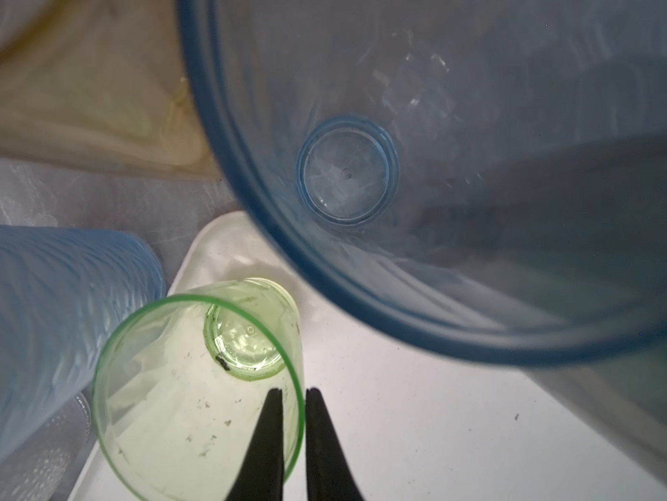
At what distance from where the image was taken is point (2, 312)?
6.7 centimetres

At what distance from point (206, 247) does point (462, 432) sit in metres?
0.19

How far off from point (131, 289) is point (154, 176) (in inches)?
2.62

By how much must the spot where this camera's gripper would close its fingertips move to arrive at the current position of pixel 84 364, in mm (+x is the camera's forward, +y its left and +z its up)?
(3, 82, 6)

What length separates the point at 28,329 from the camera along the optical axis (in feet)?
0.24

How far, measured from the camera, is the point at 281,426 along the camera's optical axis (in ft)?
0.25

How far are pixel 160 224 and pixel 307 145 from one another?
0.10 m

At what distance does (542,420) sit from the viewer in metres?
0.20

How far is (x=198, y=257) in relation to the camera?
15.9 centimetres

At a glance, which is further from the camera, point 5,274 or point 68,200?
point 68,200

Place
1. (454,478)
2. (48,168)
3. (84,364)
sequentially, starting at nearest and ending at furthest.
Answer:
(84,364) → (48,168) → (454,478)

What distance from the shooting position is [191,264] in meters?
0.16

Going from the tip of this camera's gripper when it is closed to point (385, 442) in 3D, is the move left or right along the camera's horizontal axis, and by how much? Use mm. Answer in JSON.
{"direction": "right", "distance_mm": 45}

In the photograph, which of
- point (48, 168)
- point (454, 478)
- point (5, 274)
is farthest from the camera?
point (454, 478)

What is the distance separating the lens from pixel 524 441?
0.20m

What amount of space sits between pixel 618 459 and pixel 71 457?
0.35m

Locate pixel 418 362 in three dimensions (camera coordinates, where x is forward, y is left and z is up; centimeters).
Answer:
(18.5, -5.1, -6.5)

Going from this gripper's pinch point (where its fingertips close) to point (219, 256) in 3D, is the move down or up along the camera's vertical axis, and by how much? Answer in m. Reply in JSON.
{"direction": "up", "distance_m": 0.045}

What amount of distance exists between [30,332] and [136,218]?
0.10m

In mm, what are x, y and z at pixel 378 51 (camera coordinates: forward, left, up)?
(167, -25, 110)

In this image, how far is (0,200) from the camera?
0.15 metres

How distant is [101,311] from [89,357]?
0.66 inches

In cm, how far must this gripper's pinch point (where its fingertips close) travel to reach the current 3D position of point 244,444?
4.5

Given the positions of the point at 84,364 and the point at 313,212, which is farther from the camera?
the point at 313,212

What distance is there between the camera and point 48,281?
0.09 meters

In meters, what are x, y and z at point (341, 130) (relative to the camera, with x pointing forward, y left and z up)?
(0.168, -0.004, 0.067)

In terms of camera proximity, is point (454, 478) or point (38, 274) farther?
point (454, 478)
